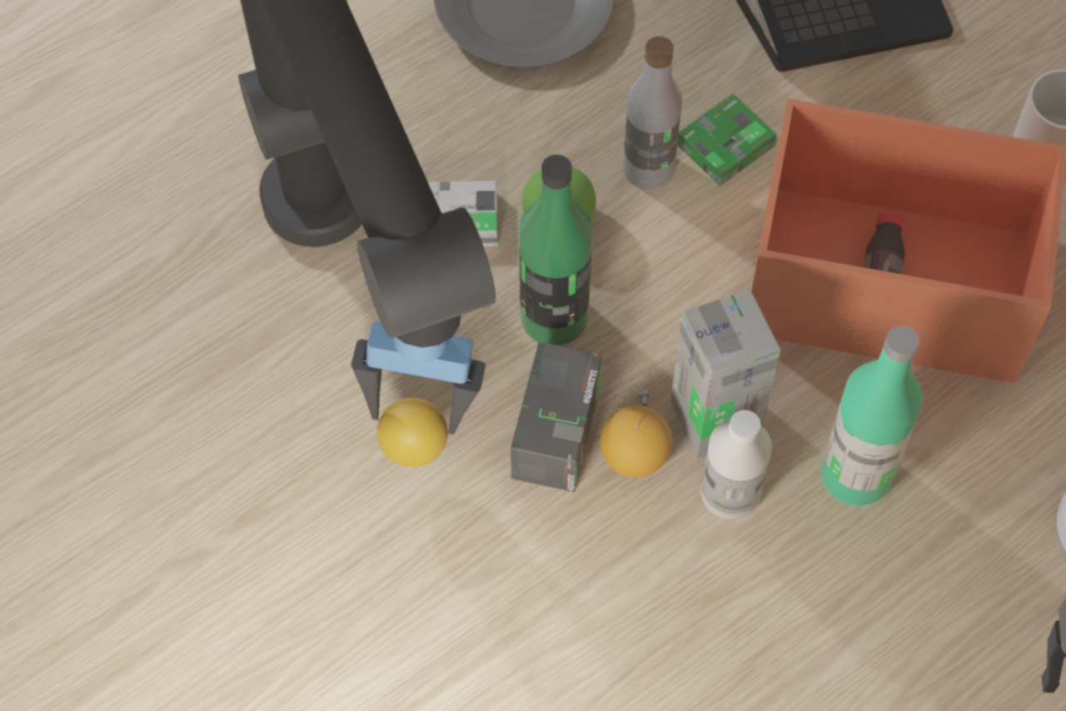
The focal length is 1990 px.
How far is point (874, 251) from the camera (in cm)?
220.4
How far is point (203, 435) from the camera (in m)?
2.147
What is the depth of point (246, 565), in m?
2.077
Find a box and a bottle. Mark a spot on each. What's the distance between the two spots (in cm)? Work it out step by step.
Box: at (722, 365), depth ≈ 195.8 cm
Bottle: at (874, 423), depth ≈ 194.0 cm
Offset across the image ≈ 15.6 cm
Depth offset = 195.8 - 194.0 = 1.8 cm
Straight-line distance = √(offset across the image² + depth offset²) = √(15.6² + 1.8²) = 15.7 cm
